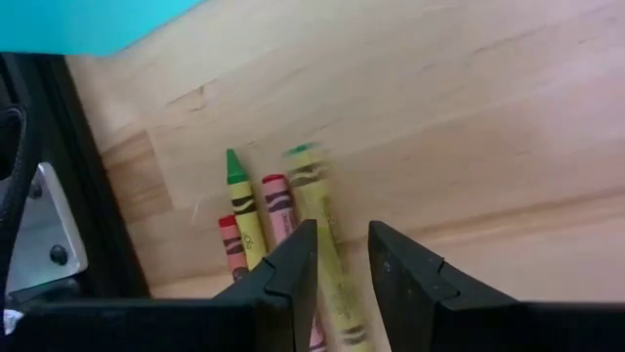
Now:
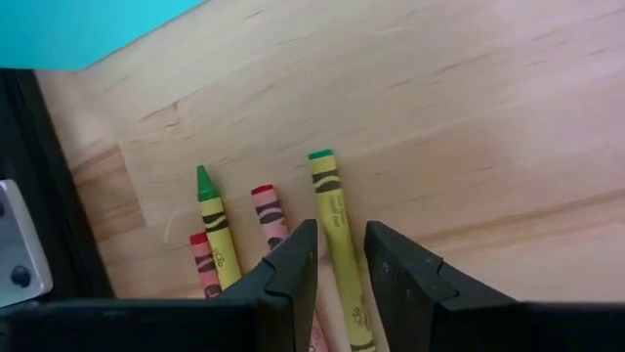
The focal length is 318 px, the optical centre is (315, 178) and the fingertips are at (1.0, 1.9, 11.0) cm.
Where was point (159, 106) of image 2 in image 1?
[183, 91]
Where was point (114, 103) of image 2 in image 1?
[141, 88]
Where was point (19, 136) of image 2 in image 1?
[53, 121]
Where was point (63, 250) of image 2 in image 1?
[96, 231]
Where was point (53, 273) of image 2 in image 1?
[87, 252]
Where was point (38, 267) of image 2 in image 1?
[74, 246]
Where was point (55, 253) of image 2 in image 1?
[89, 235]
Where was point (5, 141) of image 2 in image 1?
[41, 125]
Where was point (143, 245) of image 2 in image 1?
[171, 228]
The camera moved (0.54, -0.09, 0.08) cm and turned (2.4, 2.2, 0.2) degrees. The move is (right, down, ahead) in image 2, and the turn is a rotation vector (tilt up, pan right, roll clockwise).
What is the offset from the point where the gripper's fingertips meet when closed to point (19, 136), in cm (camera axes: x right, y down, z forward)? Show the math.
Same point in image 1: (53, 121)
Lens distortion: small, but the parallax is too slight for a reliable depth
Depth: about 13.5 cm
Right of the camera: about -12.8 cm
Down from the camera: about -1.8 cm
Offset = (right, down, depth) - fingertips = (-12.8, -1.8, 13.5) - (1.0, 1.9, 11.0) = (-13.8, -3.7, 2.5) cm
If I closed now, would that point be between the fingertips? no
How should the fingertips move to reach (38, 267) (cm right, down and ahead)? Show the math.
Same point in image 1: (74, 246)
Lens distortion: small
Corrected for the turn = (74, 246) rotated by (-2.4, -2.2, -0.2) degrees = (52, 263)
Shift in x = 52 - 38 = 14 px
Pixels from centre = 52 - 315 = -263 px
Depth = (focal length * move right - pixels from centre * move ahead) / shift = (318 * 0.54 - (-263) * 0.08) / 14 = (171.72 - (-21.04)) / 14 = 192.76 / 14 = 13.8 cm
Right of the camera: about -12.2 cm
Down from the camera: about 3.9 cm
Offset = (right, down, depth) - fingertips = (-12.2, 3.9, 13.8) - (1.0, 1.9, 11.0) = (-13.2, 2.0, 2.8) cm
If I closed now, would that point be between the fingertips? no
